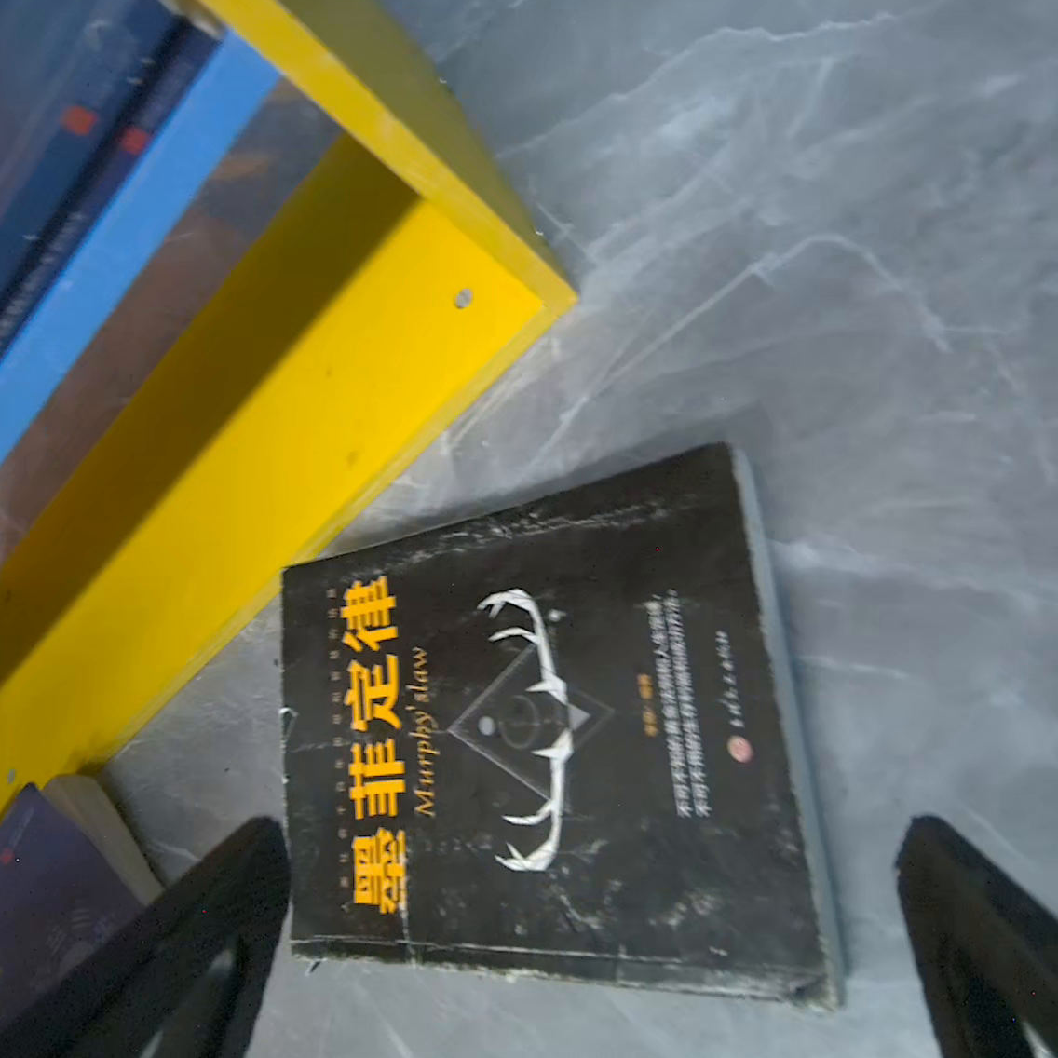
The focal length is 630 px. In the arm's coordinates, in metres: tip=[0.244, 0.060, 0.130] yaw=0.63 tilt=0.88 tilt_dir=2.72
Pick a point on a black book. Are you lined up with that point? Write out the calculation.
Black book: pixel (551, 808)
Where the gripper would land if lowered straight down: (762, 767)
Offset right in the image ≈ -0.072 m
Offset up in the image ≈ -0.016 m
Image right, in the arm's axes = (cos(yaw), sin(yaw)) = (cos(0.63), sin(0.63)) = (0.808, 0.589)
Image up, in the arm's axes = (-sin(yaw), cos(yaw)) = (-0.589, 0.808)
Move = offset right × image right + offset up × image up = -0.072 × (0.808, 0.589) + (-0.016) × (-0.589, 0.808) = (-0.049, -0.055) m
Target = tip + move = (0.244, 0.060) + (-0.049, -0.055) = (0.195, 0.005) m
Distance to move = √((-0.049)² + (-0.055)²) = 0.074 m
Lined up (within 0.02 m)? 0.074 ≥ 0.02, so no
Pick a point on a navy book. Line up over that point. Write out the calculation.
Navy book: pixel (185, 56)
Where the gripper would land if lowered straight down: (762, 767)
Offset right in the image ≈ -0.085 m
Offset up in the image ≈ 0.156 m
Image right, in the arm's axes = (cos(yaw), sin(yaw)) = (cos(0.63), sin(0.63)) = (0.808, 0.589)
Image up, in the arm's axes = (-sin(yaw), cos(yaw)) = (-0.589, 0.808)
Move = offset right × image right + offset up × image up = -0.085 × (0.808, 0.589) + 0.156 × (-0.589, 0.808) = (-0.161, 0.076) m
Target = tip + move = (0.244, 0.060) + (-0.161, 0.076) = (0.083, 0.136) m
Distance to move = √((-0.161)² + 0.076²) = 0.178 m
Already lined up (within 0.02 m)? 0.178 ≥ 0.02, so no
